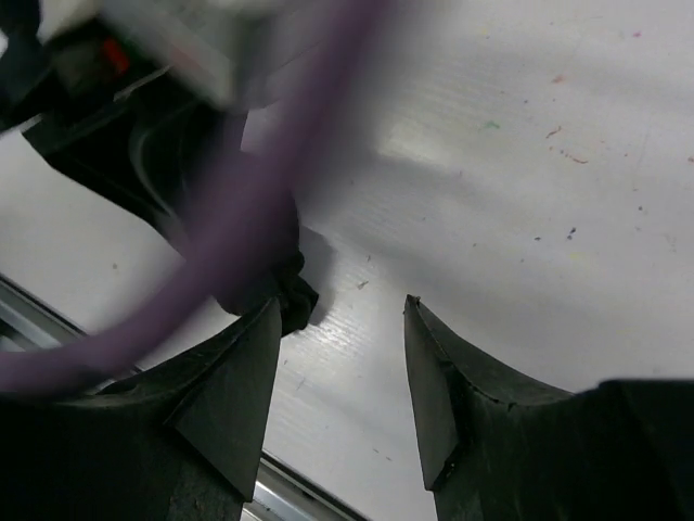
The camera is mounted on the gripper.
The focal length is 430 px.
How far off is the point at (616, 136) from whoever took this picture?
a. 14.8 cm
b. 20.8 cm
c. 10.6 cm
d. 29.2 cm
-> b.
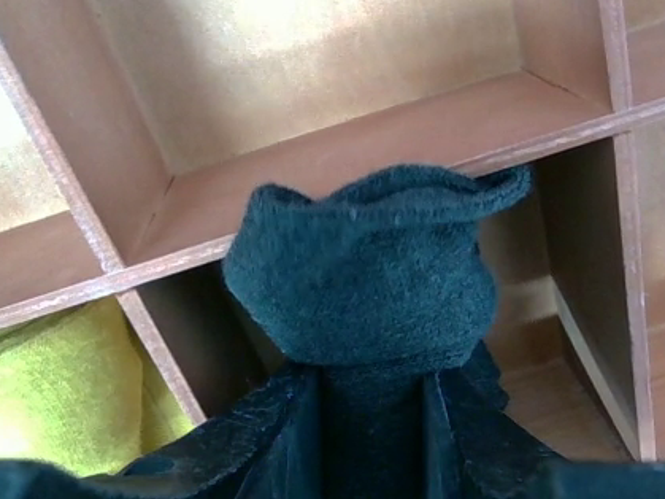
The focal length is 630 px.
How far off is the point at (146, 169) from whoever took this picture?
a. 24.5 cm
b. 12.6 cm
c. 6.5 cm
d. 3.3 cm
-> b.
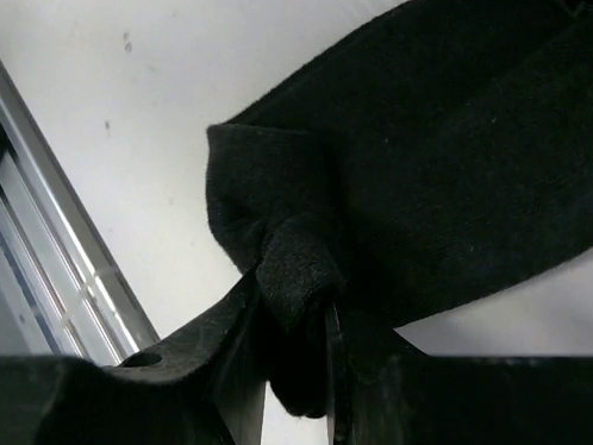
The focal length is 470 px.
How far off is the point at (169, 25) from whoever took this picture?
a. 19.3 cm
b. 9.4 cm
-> a.
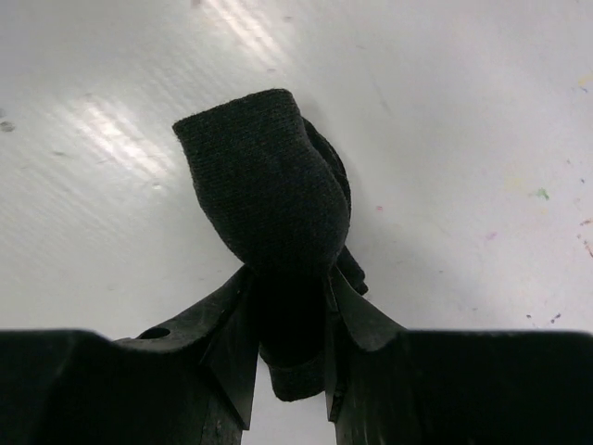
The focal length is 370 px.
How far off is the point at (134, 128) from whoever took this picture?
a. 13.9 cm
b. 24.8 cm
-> a.
